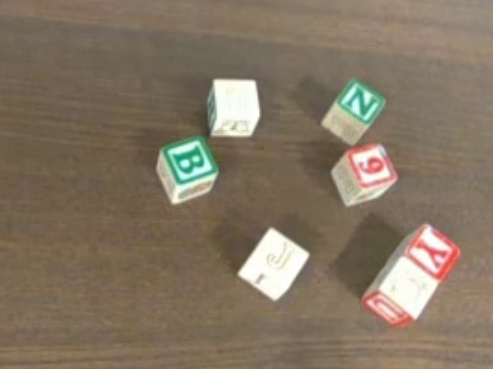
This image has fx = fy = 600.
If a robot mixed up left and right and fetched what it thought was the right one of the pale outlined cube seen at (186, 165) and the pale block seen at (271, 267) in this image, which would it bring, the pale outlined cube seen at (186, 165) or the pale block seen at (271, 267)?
The pale outlined cube
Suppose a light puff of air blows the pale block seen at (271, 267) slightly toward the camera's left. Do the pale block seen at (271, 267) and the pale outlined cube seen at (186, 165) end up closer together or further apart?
Closer together
